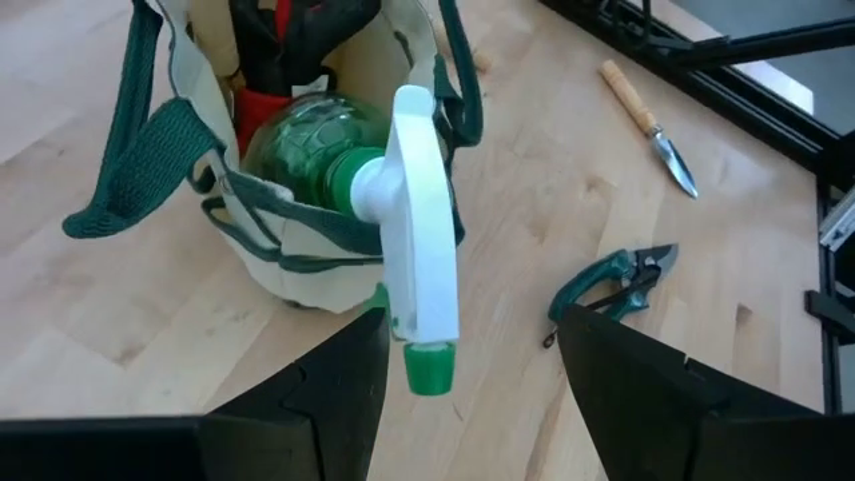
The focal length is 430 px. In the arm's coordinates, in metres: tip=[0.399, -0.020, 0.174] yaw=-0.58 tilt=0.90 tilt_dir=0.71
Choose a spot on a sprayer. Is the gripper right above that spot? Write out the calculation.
Sprayer: at (402, 254)
Spot straight below the gripper: (460, 328)
Offset right in the picture: about -0.016 m
Offset up in the picture: about 0.022 m
Picture right, in the arm's axes = (cos(yaw), sin(yaw)) = (cos(-0.58), sin(-0.58)) = (0.836, -0.548)
Picture up, in the arm's axes = (-sin(yaw), cos(yaw)) = (0.548, 0.836)
Move = offset right * picture right + offset up * picture up = -0.016 * (0.836, -0.548) + 0.022 * (0.548, 0.836) = (-0.001, 0.027) m
New position = tip + move = (0.399, -0.020) + (-0.001, 0.027) = (0.398, 0.007) m
Length of the move = sqrt((-0.001)^2 + 0.027^2) = 0.027 m
Lined up (within 0.02 m)? 0.027 >= 0.02, so no
